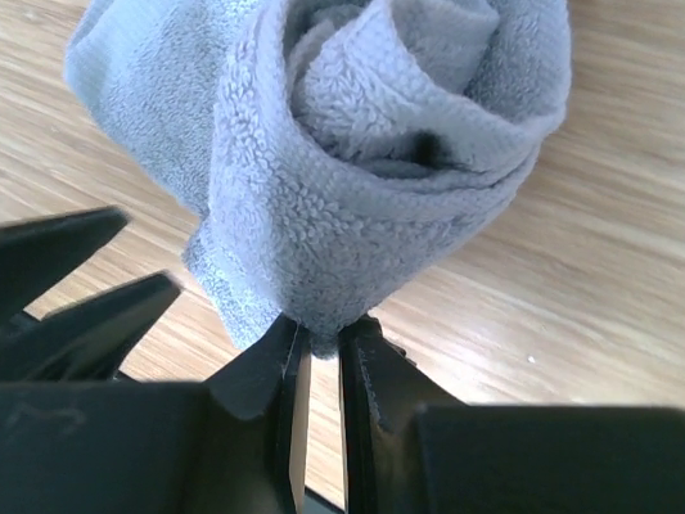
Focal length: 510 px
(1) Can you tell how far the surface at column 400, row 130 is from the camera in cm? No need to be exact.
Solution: 9 centimetres
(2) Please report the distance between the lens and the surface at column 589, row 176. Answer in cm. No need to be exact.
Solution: 13 centimetres
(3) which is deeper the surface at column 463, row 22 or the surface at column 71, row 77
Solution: the surface at column 71, row 77
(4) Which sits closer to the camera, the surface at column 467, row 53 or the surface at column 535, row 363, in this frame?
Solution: the surface at column 467, row 53
